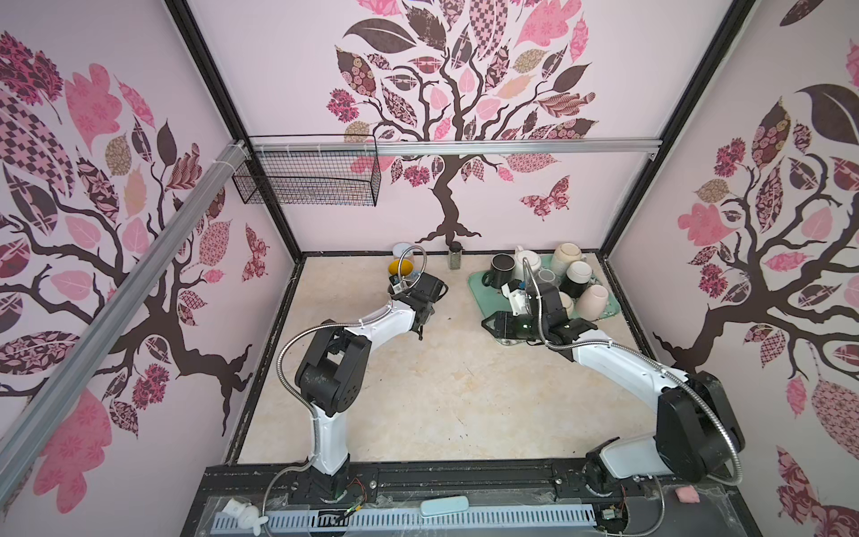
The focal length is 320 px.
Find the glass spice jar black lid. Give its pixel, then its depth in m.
(455, 248), 1.129 m
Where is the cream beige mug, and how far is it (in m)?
(567, 253), 1.106 m
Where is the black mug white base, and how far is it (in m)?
(578, 274), 1.034 m
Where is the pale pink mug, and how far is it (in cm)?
(594, 302), 98.8 cm
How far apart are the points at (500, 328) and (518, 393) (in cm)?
23.7
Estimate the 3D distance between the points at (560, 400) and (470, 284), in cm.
45.6
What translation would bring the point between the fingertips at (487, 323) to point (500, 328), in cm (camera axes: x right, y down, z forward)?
1.8, 0.1, -8.7
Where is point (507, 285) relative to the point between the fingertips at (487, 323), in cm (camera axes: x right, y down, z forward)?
4.1, -10.2, -5.2
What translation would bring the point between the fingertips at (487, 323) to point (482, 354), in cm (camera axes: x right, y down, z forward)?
0.0, 10.5, 10.3
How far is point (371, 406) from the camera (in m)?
0.875
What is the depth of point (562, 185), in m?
1.091
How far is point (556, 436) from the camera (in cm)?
82.7
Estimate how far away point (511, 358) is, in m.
0.964
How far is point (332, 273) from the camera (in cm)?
118.1
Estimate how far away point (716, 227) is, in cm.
78.9
